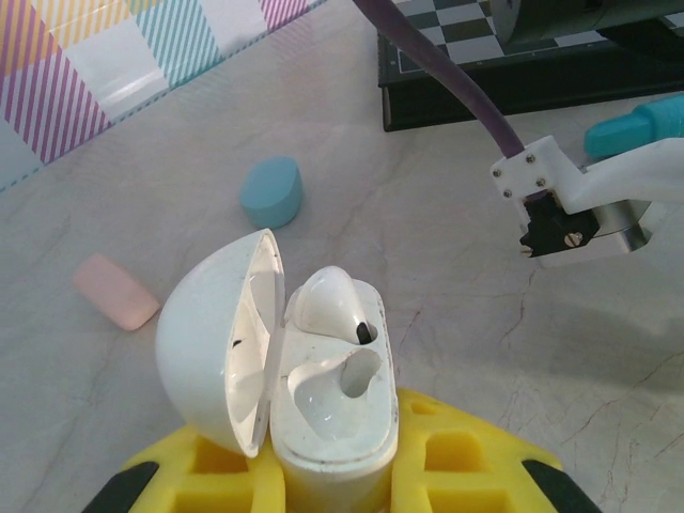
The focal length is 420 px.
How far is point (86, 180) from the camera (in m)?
0.40
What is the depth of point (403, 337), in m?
0.22
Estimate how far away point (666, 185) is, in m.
0.13
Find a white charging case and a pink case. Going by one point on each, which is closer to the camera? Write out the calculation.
White charging case: at (238, 368), depth: about 6.4 cm
Pink case: at (100, 280), depth: about 24.5 cm
Compare the depths: 6.4 < 24.5
Closer: white charging case
